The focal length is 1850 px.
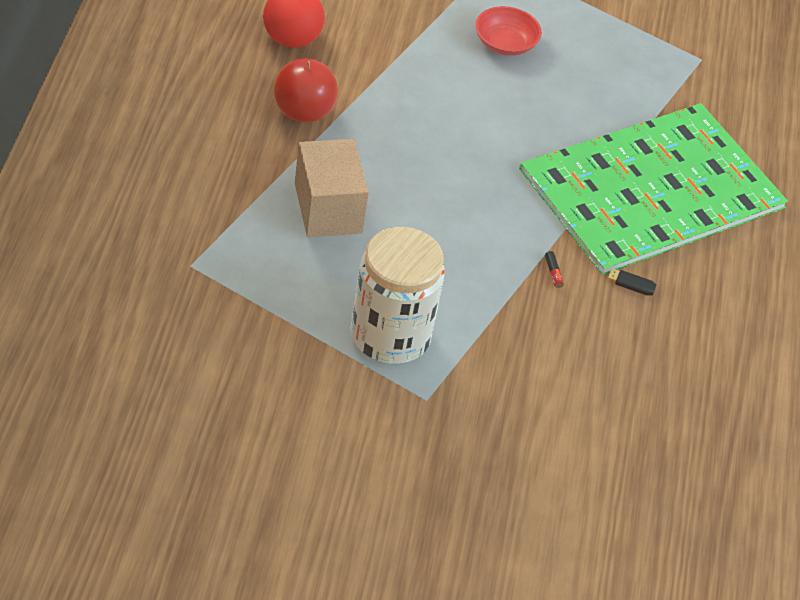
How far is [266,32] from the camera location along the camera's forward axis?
215.2 cm

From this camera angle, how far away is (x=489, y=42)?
7.150ft

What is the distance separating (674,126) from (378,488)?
61.9 centimetres

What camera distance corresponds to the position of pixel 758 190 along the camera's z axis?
2.062 meters

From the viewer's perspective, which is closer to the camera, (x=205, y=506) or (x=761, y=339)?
(x=205, y=506)

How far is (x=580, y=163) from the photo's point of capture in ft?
6.746

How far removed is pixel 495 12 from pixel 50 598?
0.924 metres

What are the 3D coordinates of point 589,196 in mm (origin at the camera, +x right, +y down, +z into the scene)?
(207, -113, 2025)

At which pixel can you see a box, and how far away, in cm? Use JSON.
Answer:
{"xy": [331, 187], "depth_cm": 191.3}

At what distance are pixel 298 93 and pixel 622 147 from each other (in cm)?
37.1

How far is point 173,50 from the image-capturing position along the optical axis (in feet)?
6.933

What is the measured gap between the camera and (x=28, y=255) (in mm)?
1890

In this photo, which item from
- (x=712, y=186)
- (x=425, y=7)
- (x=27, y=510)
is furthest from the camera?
(x=425, y=7)

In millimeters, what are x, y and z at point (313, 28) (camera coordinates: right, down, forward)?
(-98, -309, 2105)

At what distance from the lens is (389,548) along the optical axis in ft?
5.618

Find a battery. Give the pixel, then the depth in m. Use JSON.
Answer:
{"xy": [554, 269], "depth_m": 1.949}

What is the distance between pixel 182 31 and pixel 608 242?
1.828ft

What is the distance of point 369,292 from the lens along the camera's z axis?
1.786 meters

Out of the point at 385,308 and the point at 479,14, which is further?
the point at 479,14
